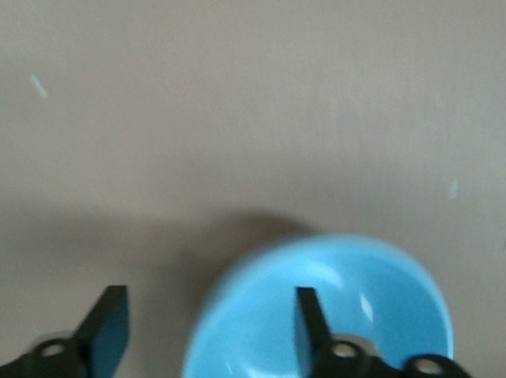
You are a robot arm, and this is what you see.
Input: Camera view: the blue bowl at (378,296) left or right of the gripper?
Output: Right
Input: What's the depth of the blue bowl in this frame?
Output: 23.9 cm
